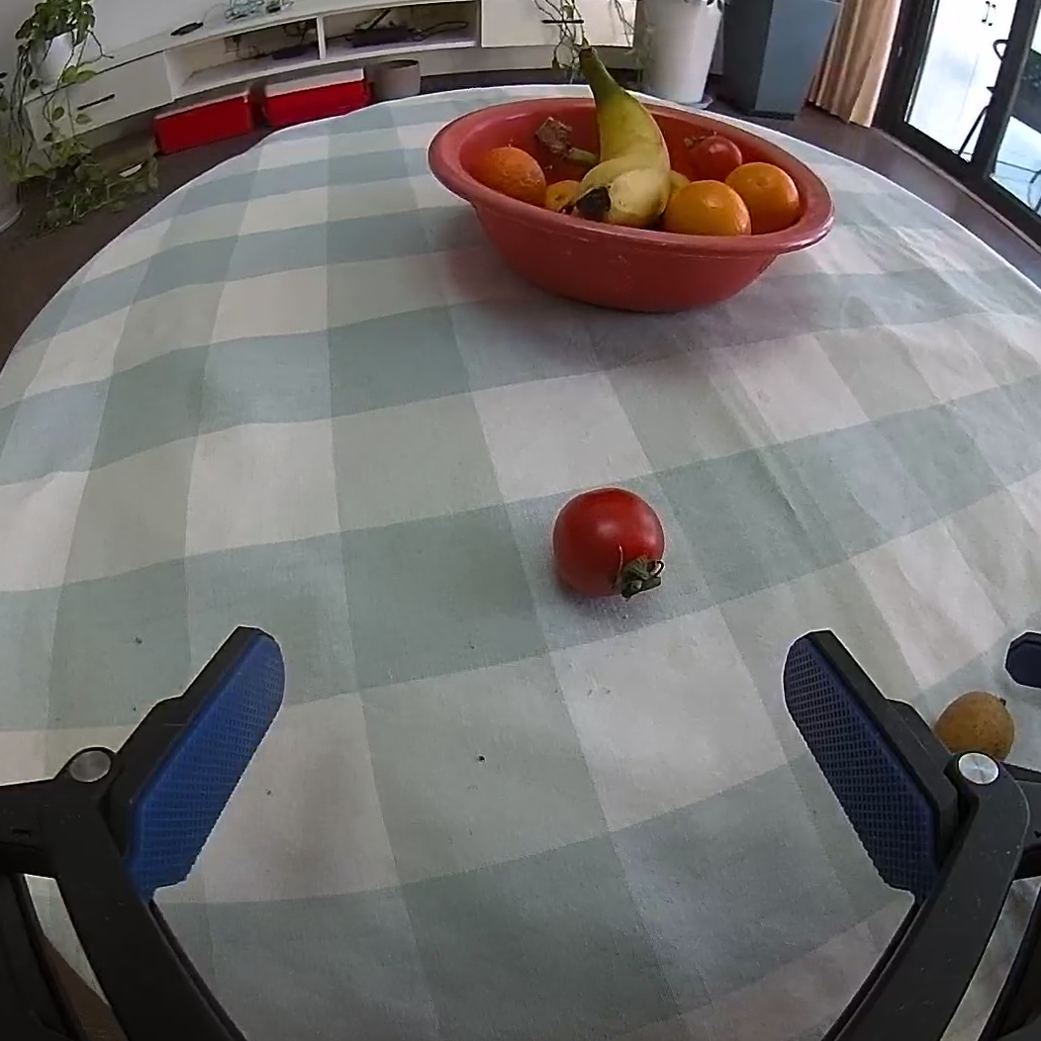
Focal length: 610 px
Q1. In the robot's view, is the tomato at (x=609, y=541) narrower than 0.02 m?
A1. no

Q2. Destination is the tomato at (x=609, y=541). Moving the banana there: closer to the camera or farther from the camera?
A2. closer

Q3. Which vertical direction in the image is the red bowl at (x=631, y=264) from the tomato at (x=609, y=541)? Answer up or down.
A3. up

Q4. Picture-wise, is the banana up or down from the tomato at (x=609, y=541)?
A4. up

